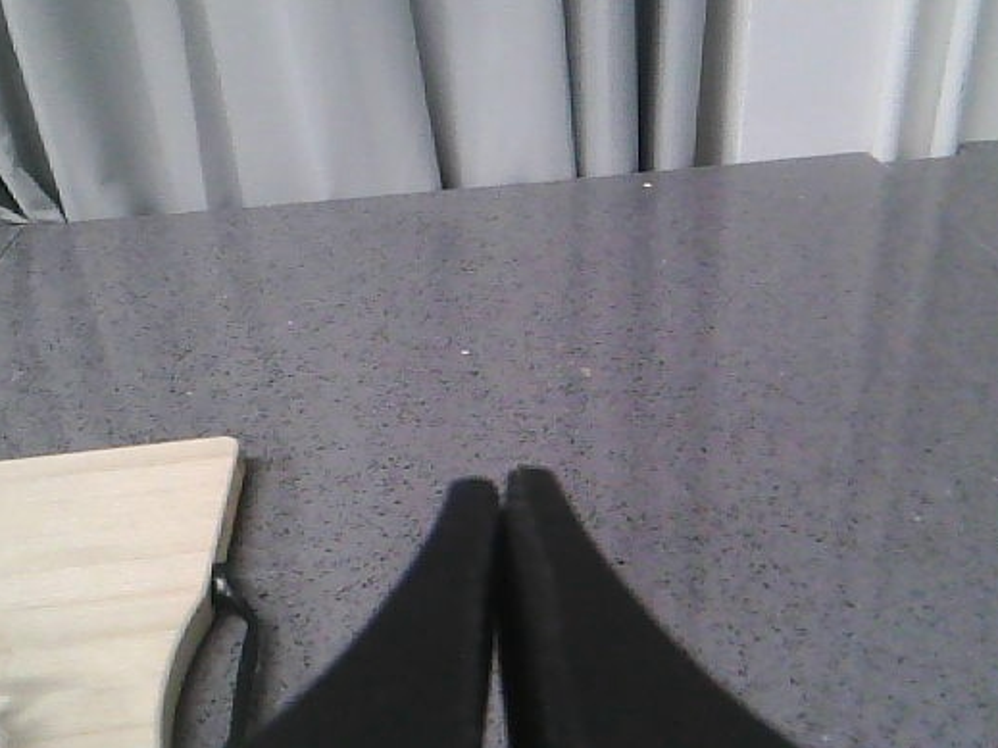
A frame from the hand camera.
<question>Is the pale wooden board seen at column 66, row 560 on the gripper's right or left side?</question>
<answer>For the pale wooden board seen at column 66, row 560, it's left.</answer>
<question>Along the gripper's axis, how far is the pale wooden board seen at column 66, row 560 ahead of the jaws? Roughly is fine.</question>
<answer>Around 22 centimeters to go.</answer>
